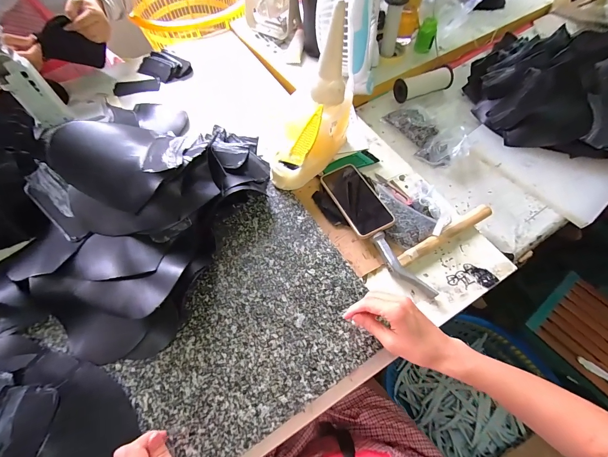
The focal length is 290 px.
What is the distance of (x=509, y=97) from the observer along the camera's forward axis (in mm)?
645

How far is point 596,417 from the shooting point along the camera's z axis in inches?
12.50

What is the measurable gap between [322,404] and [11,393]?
1.323 feet

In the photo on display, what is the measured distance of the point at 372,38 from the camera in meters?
0.656

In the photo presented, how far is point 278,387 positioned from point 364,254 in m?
0.257

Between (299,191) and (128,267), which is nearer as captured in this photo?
(128,267)

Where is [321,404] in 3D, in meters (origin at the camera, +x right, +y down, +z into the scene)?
(0.025, 0.250, 0.409)

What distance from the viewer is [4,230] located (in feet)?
1.792

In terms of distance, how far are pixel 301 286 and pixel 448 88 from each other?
2.234 ft

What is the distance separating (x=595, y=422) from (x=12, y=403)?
27.19 inches

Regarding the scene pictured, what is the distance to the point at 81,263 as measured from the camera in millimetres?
433

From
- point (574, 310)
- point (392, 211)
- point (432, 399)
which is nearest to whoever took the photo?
point (392, 211)

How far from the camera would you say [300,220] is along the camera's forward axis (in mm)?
547

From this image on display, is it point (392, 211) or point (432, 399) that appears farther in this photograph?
point (432, 399)

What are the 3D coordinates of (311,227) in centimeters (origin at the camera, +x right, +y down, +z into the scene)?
(1.4, -0.1, 53.9)

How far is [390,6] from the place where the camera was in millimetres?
742

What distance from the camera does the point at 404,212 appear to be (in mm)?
546

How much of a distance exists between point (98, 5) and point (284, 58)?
1.629ft

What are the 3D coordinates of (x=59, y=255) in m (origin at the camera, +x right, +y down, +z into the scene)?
(-0.374, 0.041, 0.438)

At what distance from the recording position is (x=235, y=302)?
1.549ft

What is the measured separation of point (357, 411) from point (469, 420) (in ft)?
1.797

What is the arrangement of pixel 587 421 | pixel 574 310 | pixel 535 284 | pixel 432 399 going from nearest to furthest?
pixel 587 421 < pixel 574 310 < pixel 432 399 < pixel 535 284
